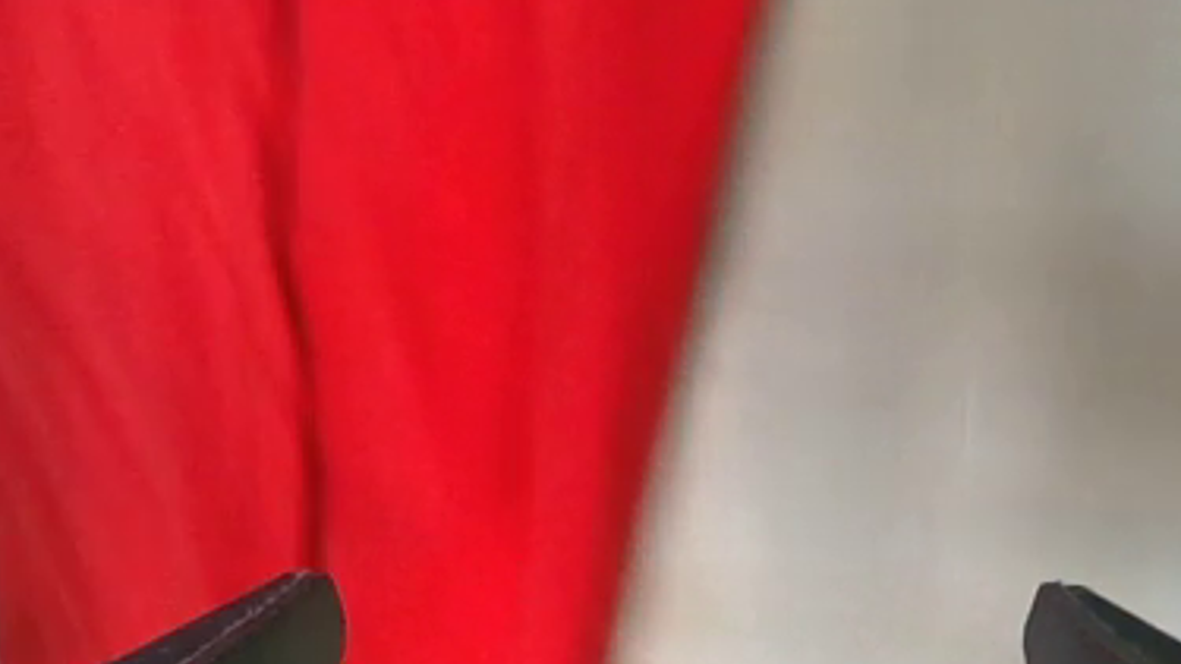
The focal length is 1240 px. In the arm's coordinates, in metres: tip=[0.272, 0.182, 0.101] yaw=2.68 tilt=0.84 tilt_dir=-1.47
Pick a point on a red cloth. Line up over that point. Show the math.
Red cloth: at (348, 11)
Where the gripper would land: (922, 485)
Offset right in the image ~ -0.120 m
Offset up in the image ~ 0.089 m
Image right, in the arm's axes = (cos(yaw), sin(yaw)) = (cos(2.68), sin(2.68)) = (-0.895, 0.445)
Image up, in the arm's axes = (-sin(yaw), cos(yaw)) = (-0.445, -0.895)
Move = offset right * image right + offset up * image up = -0.120 * (-0.895, 0.445) + 0.089 * (-0.445, -0.895) = (0.068, -0.133) m
New position = tip + move = (0.272, 0.182) + (0.068, -0.133) = (0.340, 0.049) m
Distance to move = sqrt(0.068**2 + (-0.133)**2) = 0.149 m
Lined up already (within 0.02 m)? 0.149 >= 0.02, so no
